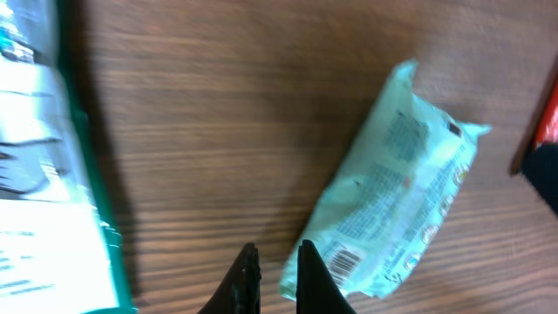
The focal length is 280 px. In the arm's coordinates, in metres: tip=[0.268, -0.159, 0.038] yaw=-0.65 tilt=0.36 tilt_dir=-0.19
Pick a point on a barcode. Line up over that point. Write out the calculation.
Barcode: at (343, 262)
Spot straight below the gripper: (244, 194)
Gap right in the image ≈ 0.048 m
Gap up in the image ≈ -0.035 m
Image right, in the arm's axes = (cos(yaw), sin(yaw)) = (cos(-0.65), sin(-0.65)) = (0.796, -0.605)
Image up, in the arm's axes = (-sin(yaw), cos(yaw)) = (0.605, 0.796)
Move = gap right × image right + gap up × image up = 0.048 × (0.796, -0.605) + (-0.035) × (0.605, 0.796) = (0.017, -0.057) m
Goal = tip + move = (0.268, -0.159) + (0.017, -0.057) = (0.285, -0.216) m
Length of the move = √(0.017² + (-0.057)²) = 0.059 m
Lined up before moving (within 0.02 m)? 0.059 ≥ 0.02, so no
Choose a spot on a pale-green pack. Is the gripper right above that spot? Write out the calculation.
Pale-green pack: at (386, 200)
Spot straight below the gripper: (244, 194)
Gap right in the image ≈ 0.066 m
Gap up in the image ≈ 0.000 m
Image right, in the arm's axes = (cos(yaw), sin(yaw)) = (cos(-0.65), sin(-0.65)) = (0.796, -0.605)
Image up, in the arm's axes = (-sin(yaw), cos(yaw)) = (0.605, 0.796)
Move = gap right × image right + gap up × image up = 0.066 × (0.796, -0.605) + 0.000 × (0.605, 0.796) = (0.053, -0.040) m
Goal = tip + move = (0.268, -0.159) + (0.053, -0.040) = (0.321, -0.199) m
Length of the move = √(0.053² + (-0.040)²) = 0.066 m
Lined up (within 0.02 m)? 0.066 ≥ 0.02, so no
